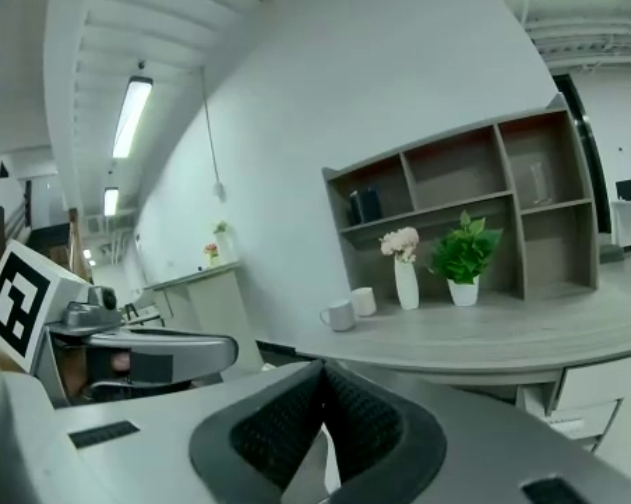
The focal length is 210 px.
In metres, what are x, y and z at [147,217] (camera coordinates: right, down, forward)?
(-2.679, -0.575, 2.863)

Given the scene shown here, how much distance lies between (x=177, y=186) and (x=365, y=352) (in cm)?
235.7

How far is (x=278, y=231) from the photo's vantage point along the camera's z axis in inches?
48.16

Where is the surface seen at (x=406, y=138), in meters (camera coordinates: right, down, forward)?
(0.355, -0.451, 0.734)

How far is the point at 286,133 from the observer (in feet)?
3.49

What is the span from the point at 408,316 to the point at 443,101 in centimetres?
80.9

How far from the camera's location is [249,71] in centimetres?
115.0

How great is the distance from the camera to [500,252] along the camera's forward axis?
1.894 feet

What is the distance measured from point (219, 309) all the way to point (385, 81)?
54.62 inches

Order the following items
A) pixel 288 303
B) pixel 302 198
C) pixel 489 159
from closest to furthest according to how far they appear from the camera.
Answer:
1. pixel 489 159
2. pixel 302 198
3. pixel 288 303

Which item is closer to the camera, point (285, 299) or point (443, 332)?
point (443, 332)

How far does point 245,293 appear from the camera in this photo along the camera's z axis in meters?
1.55

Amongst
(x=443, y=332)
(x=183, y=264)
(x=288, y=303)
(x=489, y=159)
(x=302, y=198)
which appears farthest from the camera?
(x=183, y=264)

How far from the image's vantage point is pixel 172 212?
2.15m

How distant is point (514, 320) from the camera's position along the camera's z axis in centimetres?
41.2

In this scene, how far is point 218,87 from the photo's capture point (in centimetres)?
136.2

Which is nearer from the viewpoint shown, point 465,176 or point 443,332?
point 443,332

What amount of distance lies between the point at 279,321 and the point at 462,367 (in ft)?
3.95

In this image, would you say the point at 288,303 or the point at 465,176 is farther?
the point at 288,303

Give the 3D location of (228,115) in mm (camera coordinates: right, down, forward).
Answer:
(-640, -996, 1335)

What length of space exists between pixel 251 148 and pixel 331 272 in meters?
0.92

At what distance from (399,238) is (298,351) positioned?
48.7 cm

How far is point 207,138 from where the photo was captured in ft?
5.02
